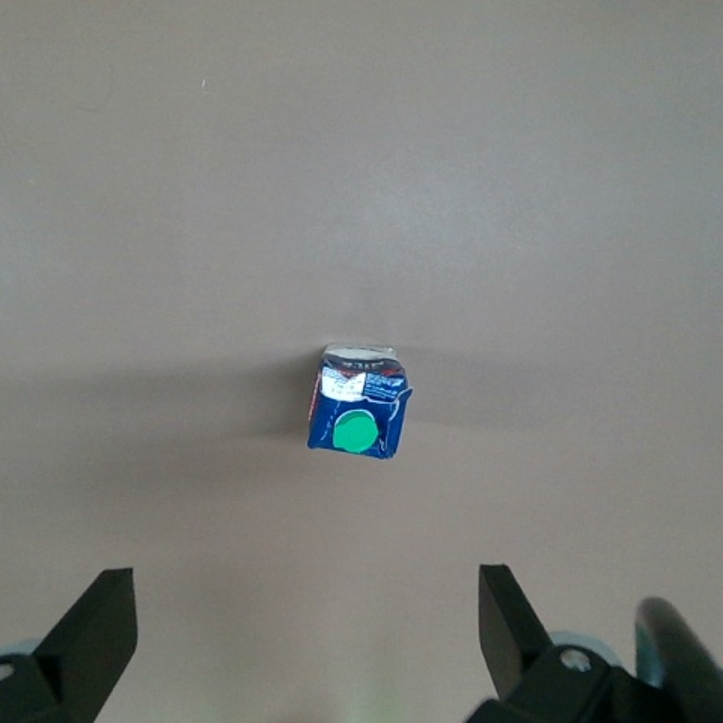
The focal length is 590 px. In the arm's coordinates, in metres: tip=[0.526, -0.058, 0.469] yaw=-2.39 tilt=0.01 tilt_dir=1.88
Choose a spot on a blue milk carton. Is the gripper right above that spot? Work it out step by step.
Blue milk carton: pixel (363, 390)
Going straight down, the gripper lands at: (329, 398)
Offset right in the image: about 0.025 m
Offset up in the image: about 0.005 m
Image right, in the arm's axes = (cos(yaw), sin(yaw)) = (cos(-2.39), sin(-2.39)) = (-0.731, -0.683)
Image up, in the arm's axes = (-sin(yaw), cos(yaw)) = (0.683, -0.731)
Move = offset right * image right + offset up * image up = 0.025 * (-0.731, -0.683) + 0.005 * (0.683, -0.731) = (-0.015, -0.021) m
New position = tip + move = (0.526, -0.058) + (-0.015, -0.021) = (0.511, -0.079) m
Length of the move = sqrt((-0.015)^2 + (-0.021)^2) = 0.026 m
Lined up (within 0.02 m)? 0.026 >= 0.02, so no
